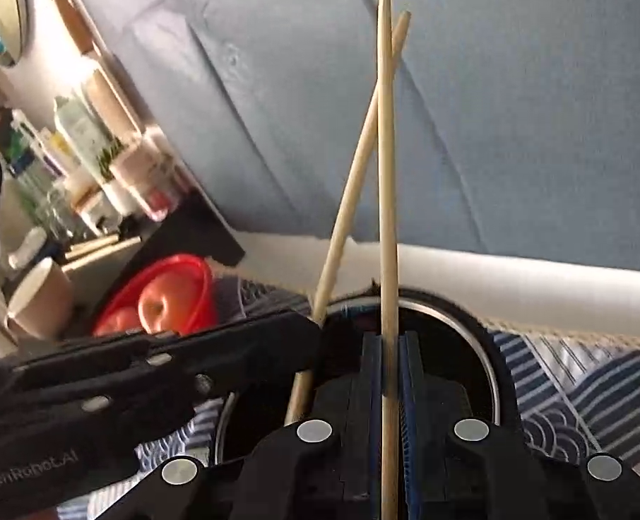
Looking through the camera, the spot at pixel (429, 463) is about 0.074 m away.
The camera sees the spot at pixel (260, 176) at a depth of 0.463 m.
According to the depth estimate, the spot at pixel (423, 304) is 0.150 m from the camera.
